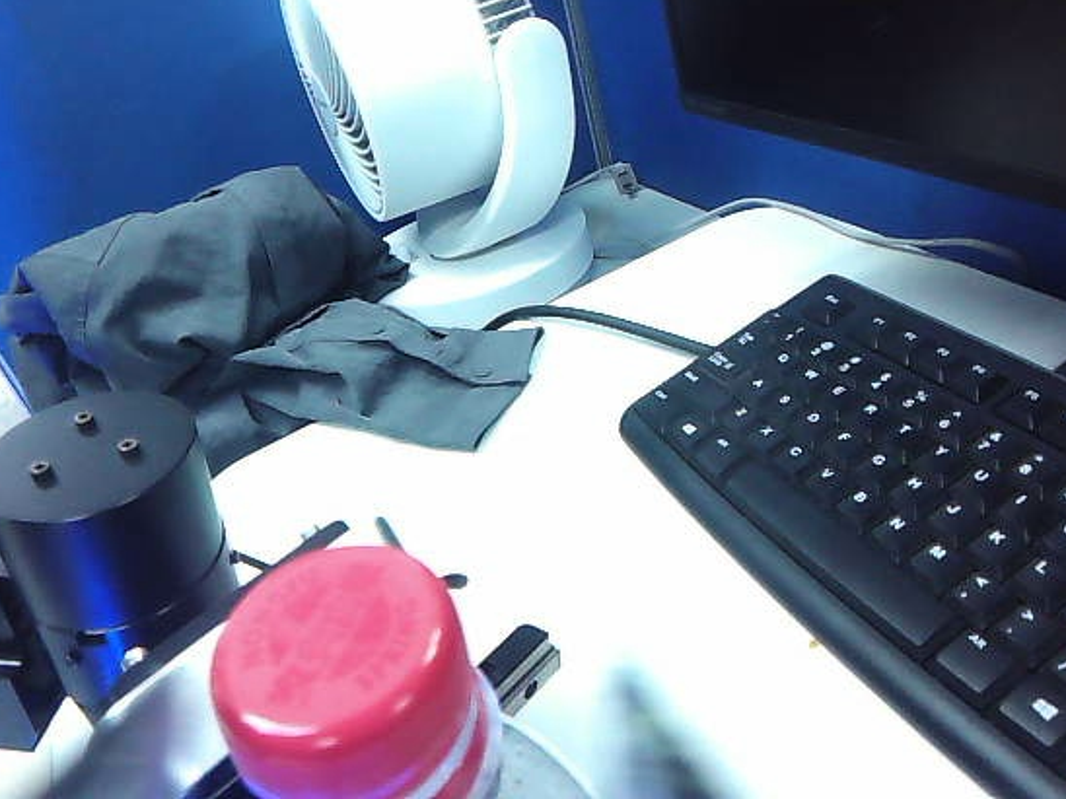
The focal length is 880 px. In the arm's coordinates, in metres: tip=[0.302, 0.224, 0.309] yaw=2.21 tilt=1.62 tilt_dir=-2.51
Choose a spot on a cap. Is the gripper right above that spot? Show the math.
Cap: pixel (345, 663)
Where the gripper would land: (431, 760)
Offset right in the image ≈ -0.010 m
Offset up in the image ≈ 0.010 m
Image right, in the arm's axes = (cos(yaw), sin(yaw)) = (cos(2.21), sin(2.21)) = (-0.597, 0.803)
Image up, in the arm's axes = (-sin(yaw), cos(yaw)) = (-0.803, -0.597)
Move = offset right · image right + offset up · image up = -0.010 · (-0.597, 0.803) + 0.010 · (-0.803, -0.597) = (-0.002, -0.014) m
Target = tip + move = (0.302, 0.224) + (-0.002, -0.014) = (0.300, 0.210) m
Length of the move = √((-0.002)² + (-0.014)²) = 0.014 m
Lined up (within 0.02 m)? 0.014 < 0.02, so yes
